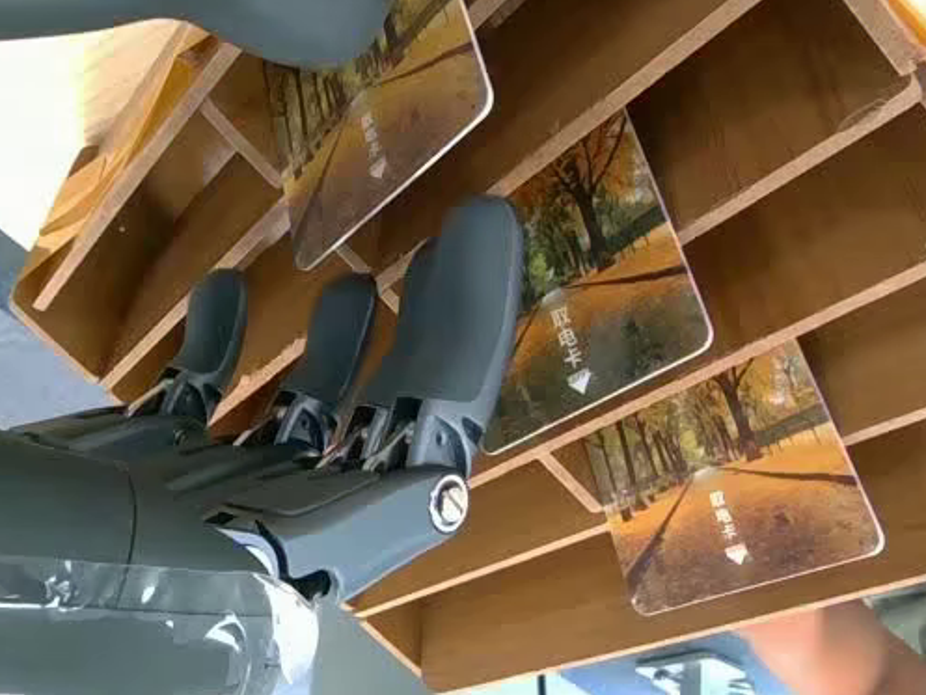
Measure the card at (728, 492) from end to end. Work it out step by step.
Physical size: about 5.2 cm
Opposite edges: (615, 541), (841, 444)
Apparent size = sqrt((841 - 615)^2 + (541 - 444)^2) = 246 px
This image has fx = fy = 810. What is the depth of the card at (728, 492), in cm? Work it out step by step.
Distance from the camera = focal length * physical size / apparent size = 810 * 5.2 / 246 = 17.1 cm
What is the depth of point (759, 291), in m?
0.166
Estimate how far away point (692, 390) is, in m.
0.175
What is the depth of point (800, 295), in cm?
16.0
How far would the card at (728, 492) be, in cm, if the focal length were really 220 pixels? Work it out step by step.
Distance from the camera = focal length * physical size / apparent size = 220 * 5.2 / 246 = 4.7 cm
